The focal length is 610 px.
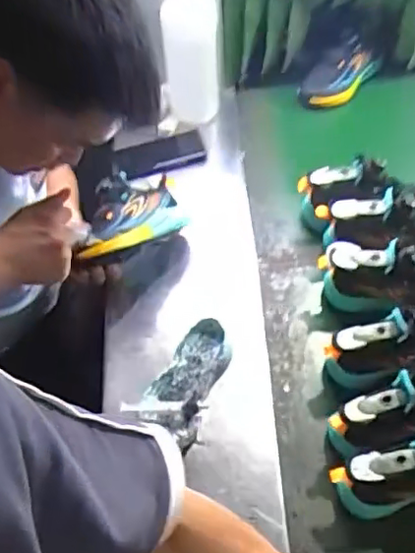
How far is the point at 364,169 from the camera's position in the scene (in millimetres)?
959

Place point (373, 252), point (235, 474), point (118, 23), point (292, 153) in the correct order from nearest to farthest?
point (118, 23), point (235, 474), point (373, 252), point (292, 153)

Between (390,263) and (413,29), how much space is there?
549 mm

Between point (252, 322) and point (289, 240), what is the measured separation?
20.2 cm

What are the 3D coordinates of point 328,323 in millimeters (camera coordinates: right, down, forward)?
(186, 72, 937)

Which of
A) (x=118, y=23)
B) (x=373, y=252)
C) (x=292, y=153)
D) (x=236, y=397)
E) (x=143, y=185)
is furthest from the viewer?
(x=292, y=153)

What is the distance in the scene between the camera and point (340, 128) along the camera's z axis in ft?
4.080

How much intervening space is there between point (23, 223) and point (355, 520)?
0.561 m

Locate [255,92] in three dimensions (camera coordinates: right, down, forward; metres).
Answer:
(0.096, -0.368, 1.262)

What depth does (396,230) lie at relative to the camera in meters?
0.913

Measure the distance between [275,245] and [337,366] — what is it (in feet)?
0.846

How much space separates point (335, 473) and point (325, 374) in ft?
0.618

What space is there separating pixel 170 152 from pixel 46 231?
0.460 m

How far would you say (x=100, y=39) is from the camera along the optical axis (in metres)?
0.734

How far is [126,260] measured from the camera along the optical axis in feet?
3.072

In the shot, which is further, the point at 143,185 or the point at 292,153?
the point at 292,153

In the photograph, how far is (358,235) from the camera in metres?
0.937

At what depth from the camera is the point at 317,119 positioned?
123.7 centimetres

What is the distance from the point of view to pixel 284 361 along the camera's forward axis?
2.982 ft

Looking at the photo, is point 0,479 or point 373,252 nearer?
point 0,479

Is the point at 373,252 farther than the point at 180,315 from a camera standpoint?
No

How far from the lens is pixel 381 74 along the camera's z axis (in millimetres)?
1249

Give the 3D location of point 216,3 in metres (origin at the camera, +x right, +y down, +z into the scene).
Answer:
(0.018, -0.513, 1.200)
